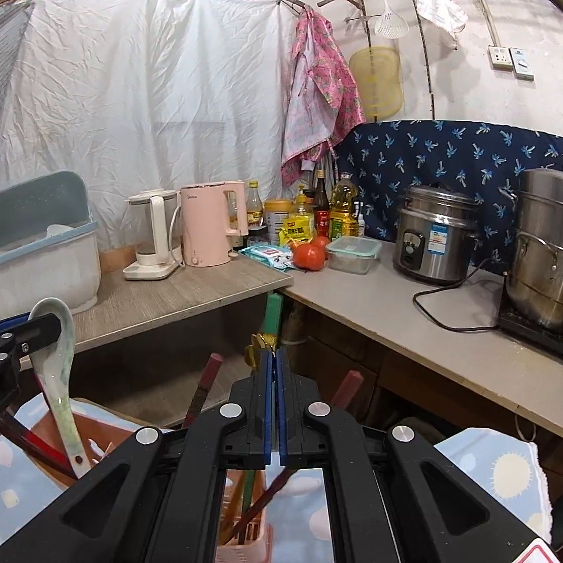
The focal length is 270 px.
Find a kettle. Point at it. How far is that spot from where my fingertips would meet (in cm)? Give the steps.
Where the fingertips would meet: pixel (276, 365), depth ≈ 12.9 cm
Kettle: pixel (203, 202), depth ≈ 67.1 cm
Forward = object depth - fingertip depth = 67.1 - 12.9 = 54.2 cm
Right of the fingertips ≈ -18.8 cm
Down from the fingertips ≈ -27.3 cm
Distance = sqrt(forward^2 + right^2 + down^2) = sqrt(54.2^2 + (-18.8)^2 + (-27.3)^2) = 63.5 cm
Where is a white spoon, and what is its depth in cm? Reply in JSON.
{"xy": [52, 362], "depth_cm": 12.3}
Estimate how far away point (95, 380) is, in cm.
71.1
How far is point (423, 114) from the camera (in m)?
0.79
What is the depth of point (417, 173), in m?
0.84
